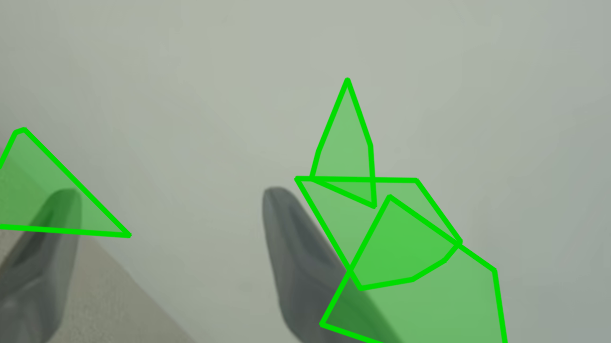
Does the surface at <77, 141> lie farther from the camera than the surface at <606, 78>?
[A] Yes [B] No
[B]
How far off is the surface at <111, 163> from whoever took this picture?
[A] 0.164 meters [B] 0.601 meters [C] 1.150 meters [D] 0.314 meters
[B]
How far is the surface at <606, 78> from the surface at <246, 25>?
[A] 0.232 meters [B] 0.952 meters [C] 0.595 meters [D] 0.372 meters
[C]
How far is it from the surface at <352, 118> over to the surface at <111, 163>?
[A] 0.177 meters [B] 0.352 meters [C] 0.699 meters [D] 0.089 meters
[B]
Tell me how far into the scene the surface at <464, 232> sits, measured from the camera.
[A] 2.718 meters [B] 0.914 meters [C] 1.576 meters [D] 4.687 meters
[B]
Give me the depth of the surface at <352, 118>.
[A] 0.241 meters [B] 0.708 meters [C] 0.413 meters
[B]
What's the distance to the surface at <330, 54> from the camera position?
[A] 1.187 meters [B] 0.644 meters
[B]
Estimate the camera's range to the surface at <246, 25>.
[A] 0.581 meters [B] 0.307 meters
[A]
